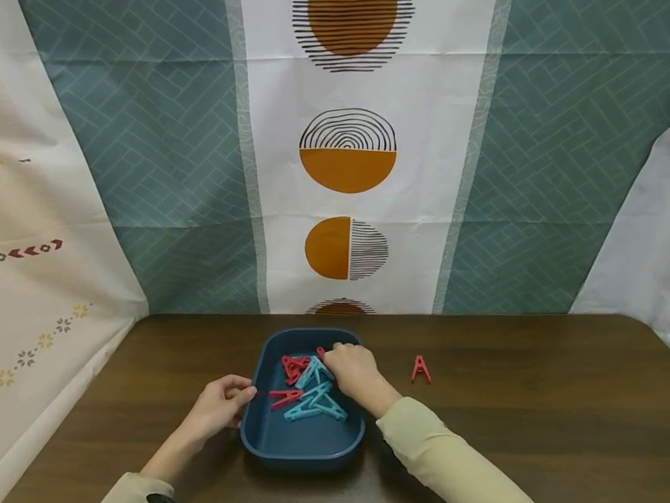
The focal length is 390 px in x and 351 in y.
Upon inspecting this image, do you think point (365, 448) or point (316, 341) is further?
point (316, 341)

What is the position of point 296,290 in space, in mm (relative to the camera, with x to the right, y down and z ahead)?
(-76, 84, 772)

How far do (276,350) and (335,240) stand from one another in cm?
23.4

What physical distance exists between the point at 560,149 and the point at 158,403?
77.8 cm

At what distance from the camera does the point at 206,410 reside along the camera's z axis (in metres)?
0.489

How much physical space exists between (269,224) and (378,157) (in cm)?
23.3

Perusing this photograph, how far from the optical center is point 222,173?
23.66 inches

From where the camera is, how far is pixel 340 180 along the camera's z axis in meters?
0.639

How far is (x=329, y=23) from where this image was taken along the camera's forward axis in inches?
19.87

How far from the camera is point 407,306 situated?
77.9 centimetres

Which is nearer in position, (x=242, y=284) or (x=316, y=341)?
(x=316, y=341)

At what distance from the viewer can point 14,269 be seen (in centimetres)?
57.9

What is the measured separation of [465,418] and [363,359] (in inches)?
7.23

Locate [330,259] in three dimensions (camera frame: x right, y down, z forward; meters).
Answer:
(-0.009, 0.016, 0.716)

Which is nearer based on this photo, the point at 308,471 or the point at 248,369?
the point at 308,471

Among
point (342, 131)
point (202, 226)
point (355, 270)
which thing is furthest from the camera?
point (355, 270)

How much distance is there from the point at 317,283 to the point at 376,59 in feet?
1.404

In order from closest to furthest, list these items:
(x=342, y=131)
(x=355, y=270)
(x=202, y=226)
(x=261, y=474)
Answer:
(x=261, y=474)
(x=342, y=131)
(x=202, y=226)
(x=355, y=270)

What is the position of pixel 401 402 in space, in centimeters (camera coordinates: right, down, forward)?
(8.0, 20.1, 47.3)

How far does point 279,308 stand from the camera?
0.804m

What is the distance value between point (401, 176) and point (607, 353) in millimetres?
484

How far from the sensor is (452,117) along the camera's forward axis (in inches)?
22.26

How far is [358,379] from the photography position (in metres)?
0.520
